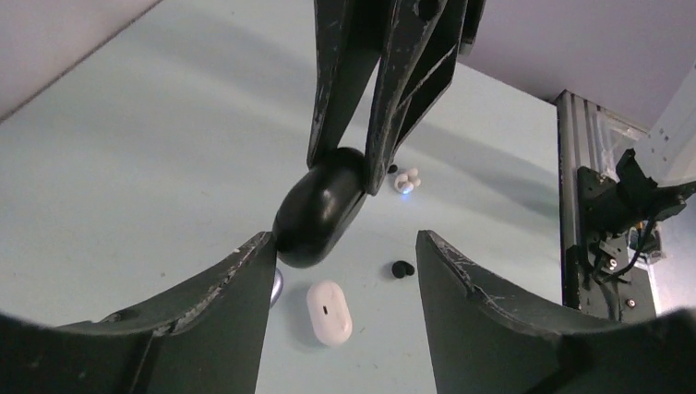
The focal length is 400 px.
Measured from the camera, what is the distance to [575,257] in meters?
0.556

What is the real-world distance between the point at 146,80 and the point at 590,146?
0.739 meters

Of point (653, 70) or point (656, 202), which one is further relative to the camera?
point (653, 70)

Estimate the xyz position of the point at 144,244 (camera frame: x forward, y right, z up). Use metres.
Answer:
(0.413, -0.212, -0.050)

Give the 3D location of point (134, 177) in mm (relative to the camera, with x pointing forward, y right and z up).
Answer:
(450, -243, 22)

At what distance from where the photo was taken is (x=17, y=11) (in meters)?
0.414

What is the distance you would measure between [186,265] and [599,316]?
511mm

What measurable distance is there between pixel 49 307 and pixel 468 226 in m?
0.475

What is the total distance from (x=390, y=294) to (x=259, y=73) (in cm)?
37.5

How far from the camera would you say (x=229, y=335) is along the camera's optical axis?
95mm

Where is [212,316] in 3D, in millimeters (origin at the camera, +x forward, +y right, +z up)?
(84, -28, -25)

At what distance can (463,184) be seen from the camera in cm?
58.2

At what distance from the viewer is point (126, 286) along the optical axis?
0.387m

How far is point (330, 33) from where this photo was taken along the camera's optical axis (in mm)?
159

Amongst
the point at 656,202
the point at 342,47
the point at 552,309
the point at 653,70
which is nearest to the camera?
the point at 552,309

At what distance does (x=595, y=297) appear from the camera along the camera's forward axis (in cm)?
52.7

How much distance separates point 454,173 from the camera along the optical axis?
588 millimetres

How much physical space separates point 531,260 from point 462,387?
505 mm

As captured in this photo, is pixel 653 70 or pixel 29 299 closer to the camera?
pixel 29 299

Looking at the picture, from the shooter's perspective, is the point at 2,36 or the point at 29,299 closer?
the point at 29,299

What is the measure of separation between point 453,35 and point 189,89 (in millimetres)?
457

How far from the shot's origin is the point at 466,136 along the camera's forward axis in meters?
0.642

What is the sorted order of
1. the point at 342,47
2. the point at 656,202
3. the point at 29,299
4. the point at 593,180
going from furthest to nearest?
the point at 593,180, the point at 656,202, the point at 29,299, the point at 342,47
